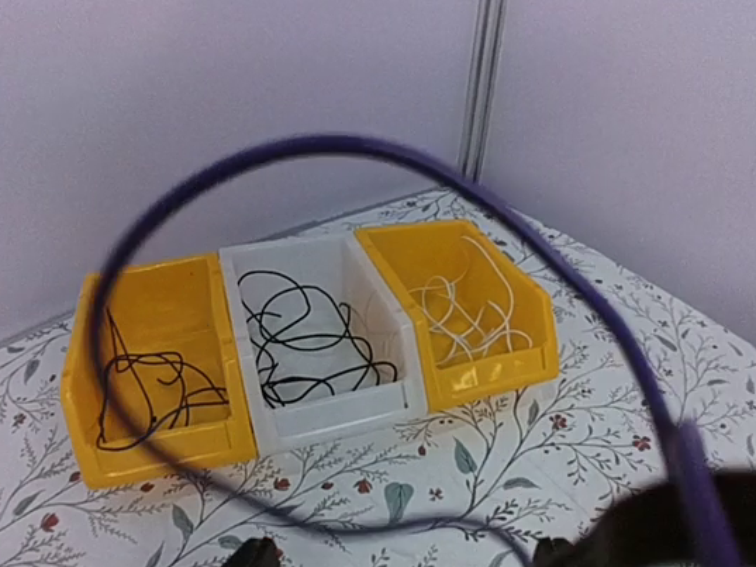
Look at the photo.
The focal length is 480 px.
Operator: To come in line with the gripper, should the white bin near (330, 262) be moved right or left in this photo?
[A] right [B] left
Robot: A
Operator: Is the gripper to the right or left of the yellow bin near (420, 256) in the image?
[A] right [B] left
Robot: B
